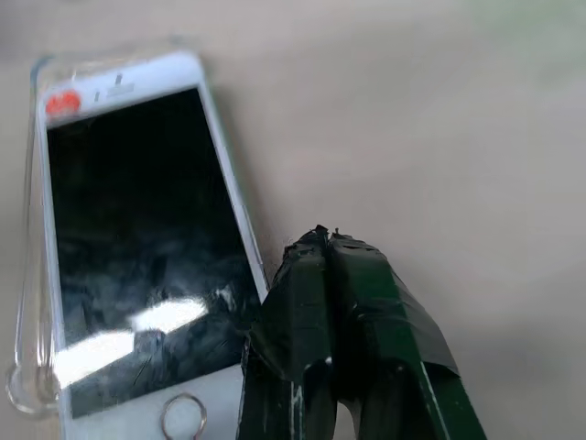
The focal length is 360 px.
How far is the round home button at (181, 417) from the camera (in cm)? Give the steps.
Actual size ~ 1.1 cm
Endpoints: (161, 417), (205, 417)
Size in pixels = 205 - 161 = 44 px
Distance = focal length * actual size / size in pixels = 360 * 1.1 / 44 = 9.0 cm
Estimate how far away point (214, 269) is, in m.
0.104
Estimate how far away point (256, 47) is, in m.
0.148
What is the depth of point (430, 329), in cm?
6.2
